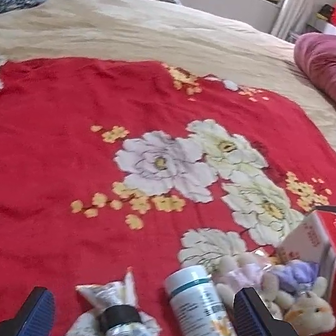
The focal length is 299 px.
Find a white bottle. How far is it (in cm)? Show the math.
Pixel: (202, 318)
Edges: (179, 328), (225, 308)
Apparent span = sqrt((225 - 179)^2 + (328 - 308)^2) = 50 px
True span ≈ 4.9 cm
Depth = focal length * true span / apparent span = 299 * 4.9 / 50 = 29.3 cm
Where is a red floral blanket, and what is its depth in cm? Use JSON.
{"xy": [17, 191], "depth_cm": 35.9}
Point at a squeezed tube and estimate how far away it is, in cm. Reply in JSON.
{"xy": [125, 328], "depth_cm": 23.9}
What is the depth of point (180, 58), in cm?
80.7
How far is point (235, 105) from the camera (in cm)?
64.0
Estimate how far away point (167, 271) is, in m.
0.334
